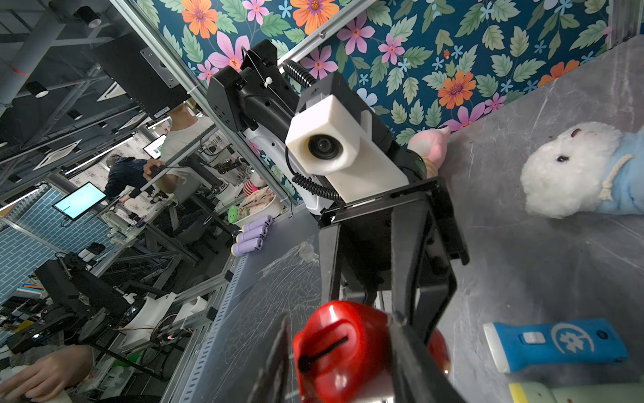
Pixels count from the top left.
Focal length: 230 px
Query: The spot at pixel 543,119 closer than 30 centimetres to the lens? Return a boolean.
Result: False
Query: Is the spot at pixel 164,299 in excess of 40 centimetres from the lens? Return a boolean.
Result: True
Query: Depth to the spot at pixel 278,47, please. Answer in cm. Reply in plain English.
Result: Depth: 58.0 centimetres.
